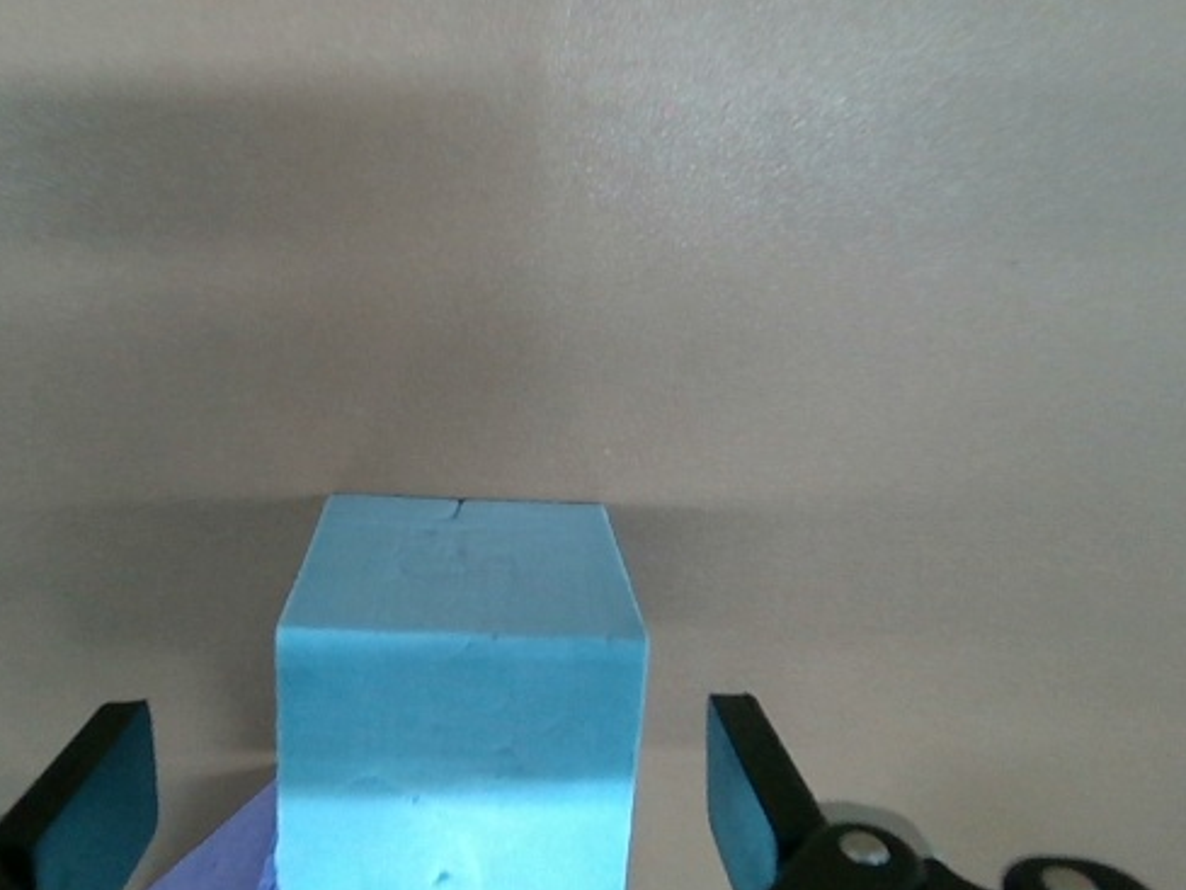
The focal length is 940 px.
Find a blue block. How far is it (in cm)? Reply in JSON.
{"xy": [464, 646], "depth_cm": 15.1}
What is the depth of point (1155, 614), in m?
0.212
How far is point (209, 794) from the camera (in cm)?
22.0
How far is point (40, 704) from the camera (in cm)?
21.4
